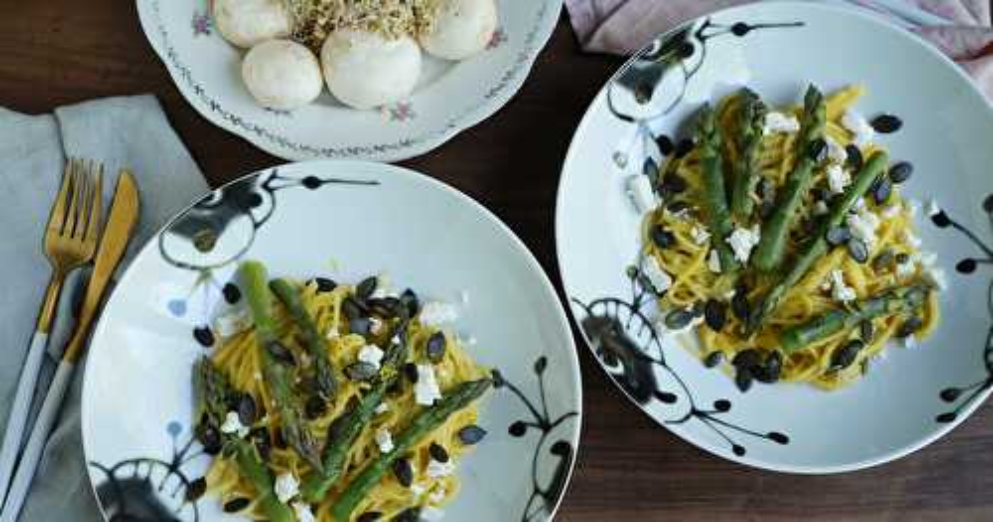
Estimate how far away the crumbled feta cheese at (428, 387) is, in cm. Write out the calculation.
Edge pixels: (420, 364), (429, 405)
Real size ≈ 2.2 cm
Size in pixels = √((429 − 420)² + (405 − 364)²) = 42 px
Focal length ≈ 740 px
Distance from the camera = focal length × real size ÷ size in pixels = 740 × 2.2 ÷ 42 = 38.8 cm
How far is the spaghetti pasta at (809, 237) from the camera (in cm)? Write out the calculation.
Edge pixels: (809, 86), (811, 384)
Real size ≈ 16.7 cm
Size in pixels = √((811 − 809)² + (384 − 86)²) = 298 px
Distance from the camera = focal length × real size ÷ size in pixels = 740 × 16.7 ÷ 298 = 41.5 cm
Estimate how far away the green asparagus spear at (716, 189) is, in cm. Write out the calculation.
Edge pixels: (703, 109), (725, 272)
Real size ≈ 9.1 cm
Size in pixels = √((725 − 703)² + (272 − 109)²) = 164 px
Distance from the camera = focal length × real size ÷ size in pixels = 740 × 9.1 ÷ 164 = 41.1 cm
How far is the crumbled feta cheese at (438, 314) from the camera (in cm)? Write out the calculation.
Edge pixels: (420, 312), (458, 314)
Real size ≈ 2.1 cm
Size in pixels = √((458 − 420)² + (314 − 312)²) = 38 px
Distance from the camera = focal length × real size ÷ size in pixels = 740 × 2.1 ÷ 38 = 40.9 cm
